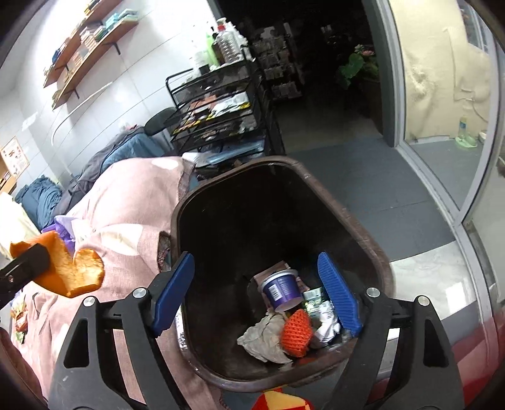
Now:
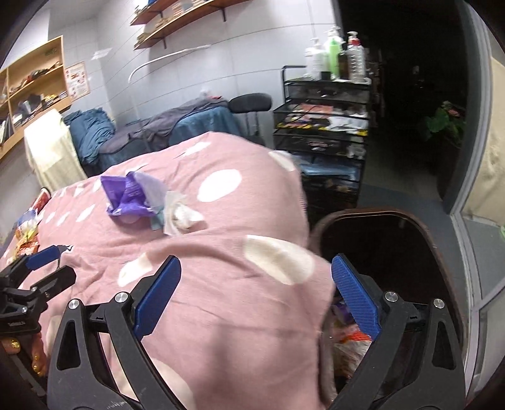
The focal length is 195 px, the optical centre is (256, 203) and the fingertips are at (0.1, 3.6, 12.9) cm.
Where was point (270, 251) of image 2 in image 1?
[115, 234]
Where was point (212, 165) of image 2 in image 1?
[105, 190]
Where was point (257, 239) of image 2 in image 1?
[107, 229]
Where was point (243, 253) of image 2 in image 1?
[101, 242]
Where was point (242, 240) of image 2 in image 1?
[99, 233]
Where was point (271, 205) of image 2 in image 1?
[132, 203]
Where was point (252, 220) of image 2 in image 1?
[114, 219]
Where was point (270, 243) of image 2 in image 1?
[114, 229]
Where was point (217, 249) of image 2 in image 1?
[88, 245]
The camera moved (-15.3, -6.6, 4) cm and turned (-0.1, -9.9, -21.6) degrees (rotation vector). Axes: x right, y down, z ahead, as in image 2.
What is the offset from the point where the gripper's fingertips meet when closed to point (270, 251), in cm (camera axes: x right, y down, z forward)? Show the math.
In image 1: (115, 234)
Lens distortion: too large to triangulate
Depth by eye ≈ 17.6 cm
Right of the camera ≈ 1.4 cm
Down from the camera ≈ 4.4 cm
Offset = (right, down, depth) − fingertips = (1.4, 4.4, 17.6) − (0.1, 3.6, 12.9) = (1.3, 0.8, 4.7) cm
Between the fingers? no
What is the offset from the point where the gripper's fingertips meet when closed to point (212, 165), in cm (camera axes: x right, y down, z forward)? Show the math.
In image 1: (105, 190)
Lens distortion: too large to triangulate
Depth by eye ≈ 33.3 cm
Right of the camera ≈ -7.7 cm
Down from the camera ≈ -6.8 cm
Offset = (right, down, depth) − fingertips = (-7.7, -6.8, 33.3) − (0.1, 3.6, 12.9) = (-7.8, -10.4, 20.4) cm
Between the fingers? no
